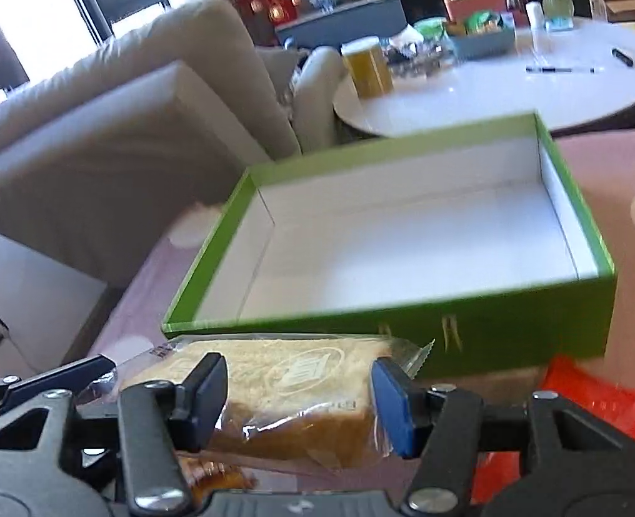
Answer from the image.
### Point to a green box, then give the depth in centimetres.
(511, 326), 23.6 cm

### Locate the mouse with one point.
I don't see the mouse anywhere in the frame.

